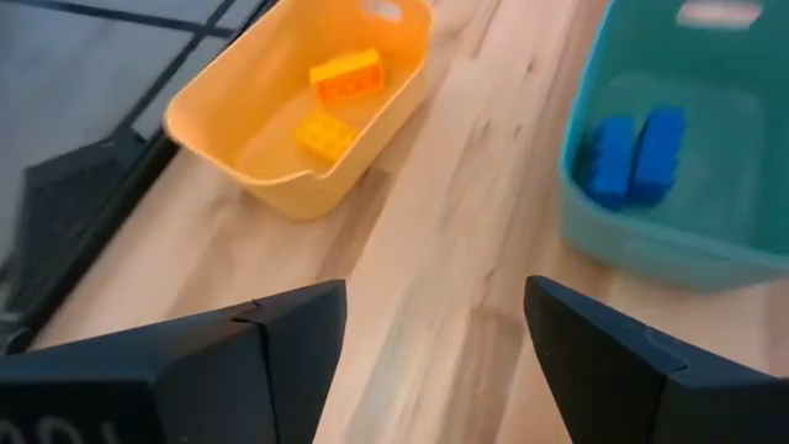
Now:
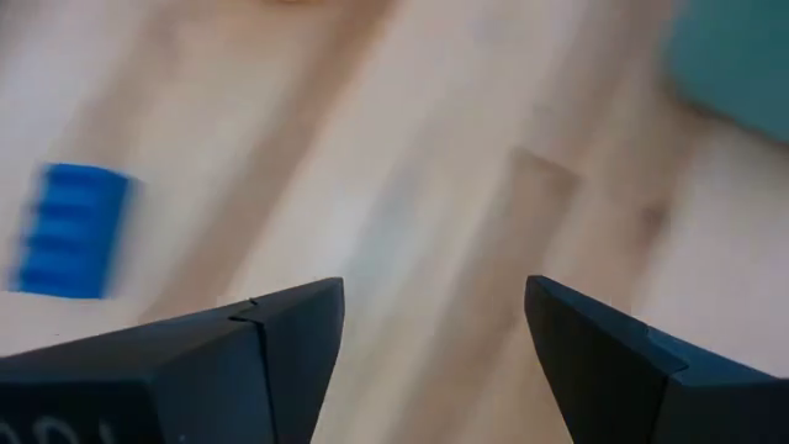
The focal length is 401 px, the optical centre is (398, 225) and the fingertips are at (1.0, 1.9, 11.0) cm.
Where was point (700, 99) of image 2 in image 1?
[594, 254]
